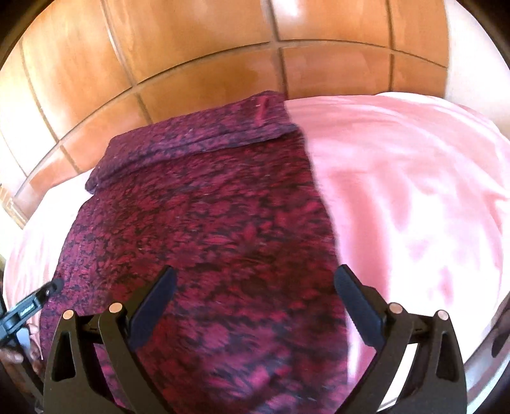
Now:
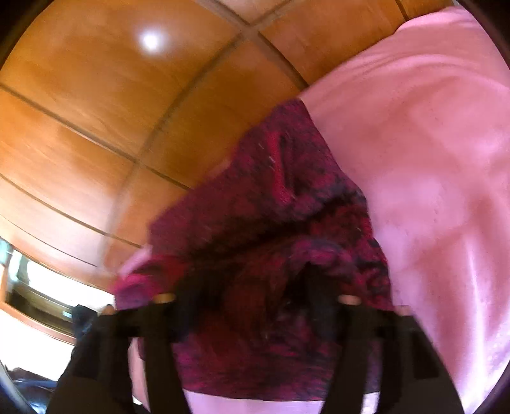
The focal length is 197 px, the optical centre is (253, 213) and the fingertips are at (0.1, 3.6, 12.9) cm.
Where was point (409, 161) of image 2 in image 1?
[342, 140]
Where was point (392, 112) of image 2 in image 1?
[341, 123]
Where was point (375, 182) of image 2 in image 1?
[316, 142]
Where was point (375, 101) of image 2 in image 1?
[333, 116]
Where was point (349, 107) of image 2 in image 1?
[313, 115]
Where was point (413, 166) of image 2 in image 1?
[343, 142]
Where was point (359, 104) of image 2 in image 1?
[320, 115]
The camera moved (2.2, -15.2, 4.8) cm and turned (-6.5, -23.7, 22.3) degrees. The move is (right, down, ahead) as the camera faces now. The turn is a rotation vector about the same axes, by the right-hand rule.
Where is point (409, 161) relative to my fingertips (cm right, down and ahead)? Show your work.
In image 1: (342, 140)
Lens distortion: too large to triangulate
Depth ≈ 13.7 cm
Right of the camera ≈ 14.7 cm
Down from the camera ≈ -4.8 cm
From the fingertips = (right, down, depth) - fingertips = (14.7, -4.8, 13.7) - (0.1, 3.6, 12.9) = (14.6, -8.4, 0.8) cm
Would closing now pinch that exact spot? no
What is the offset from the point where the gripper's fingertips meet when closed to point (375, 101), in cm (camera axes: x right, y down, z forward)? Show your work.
In image 1: (333, 116)
Lens distortion: noticeable, but triangulation still works here
Corrected for the turn = (333, 116) rotated by (6.5, 23.7, -22.3) degrees = (393, 3)
Shift in y = 3 - 101 = -98 px
Pixels from centre = 3 - 213 = -210 px
Depth = (focal length · move down - pixels from centre · move ahead) / shift = (197 · (-15.2) - (-210) · 4.8) / (-98) = (-2994.4 - (-1008)) / (-98) = -1986.4 / (-98) = 20.3 cm
Right of the camera ≈ 17.2 cm
Down from the camera ≈ -15.7 cm
From the fingertips = (right, down, depth) - fingertips = (17.2, -15.7, 20.3) - (0.1, 3.6, 12.9) = (17.1, -19.3, 7.4) cm
Would closing now pinch that exact spot? no
